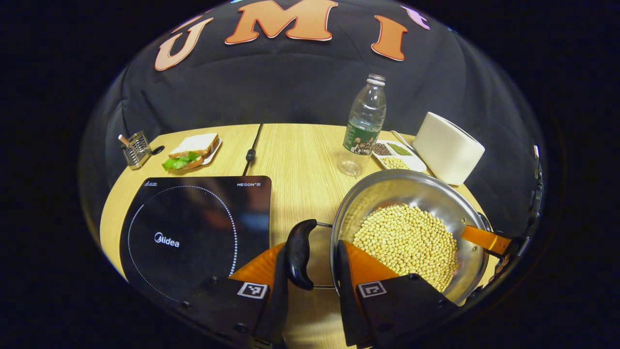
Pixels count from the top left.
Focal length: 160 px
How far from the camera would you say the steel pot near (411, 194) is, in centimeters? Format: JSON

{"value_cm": 22.4}

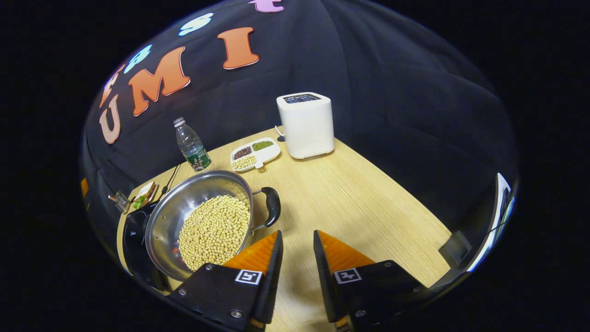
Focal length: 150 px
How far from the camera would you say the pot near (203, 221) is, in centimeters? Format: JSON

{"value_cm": 24.0}

